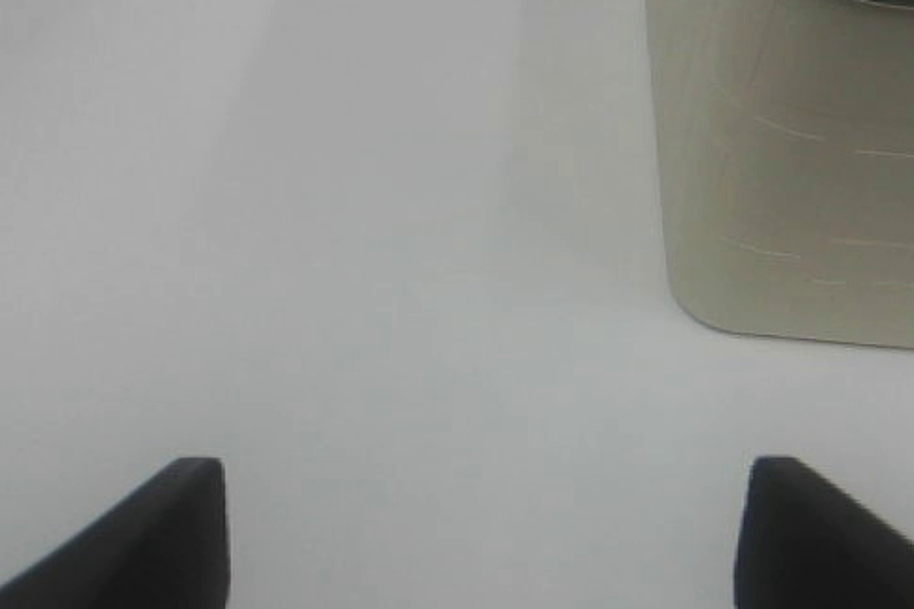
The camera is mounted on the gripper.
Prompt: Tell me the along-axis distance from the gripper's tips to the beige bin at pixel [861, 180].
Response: Approx. 24.8 centimetres

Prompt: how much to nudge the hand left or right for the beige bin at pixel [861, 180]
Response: Right: 14.9 centimetres

